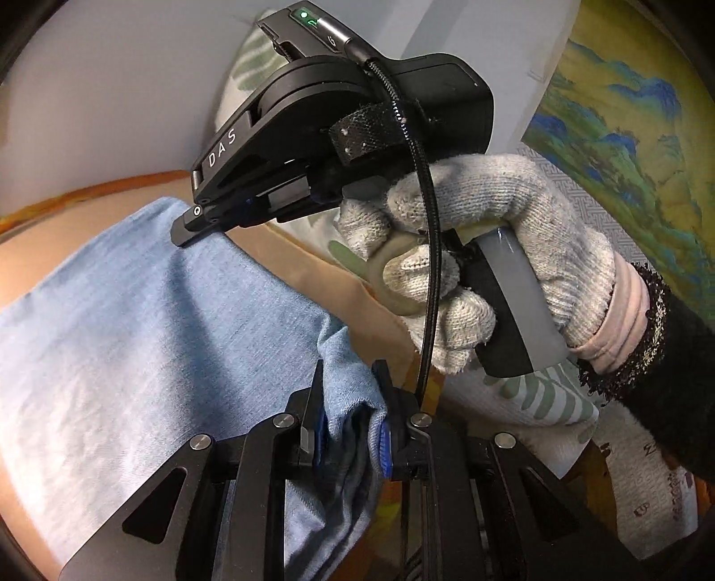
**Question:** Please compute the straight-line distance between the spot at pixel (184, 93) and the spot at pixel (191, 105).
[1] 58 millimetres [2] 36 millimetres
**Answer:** 2

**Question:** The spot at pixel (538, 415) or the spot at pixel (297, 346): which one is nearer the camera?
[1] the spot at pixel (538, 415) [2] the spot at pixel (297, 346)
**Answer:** 2

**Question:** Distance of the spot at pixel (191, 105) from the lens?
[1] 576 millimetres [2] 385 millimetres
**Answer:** 2

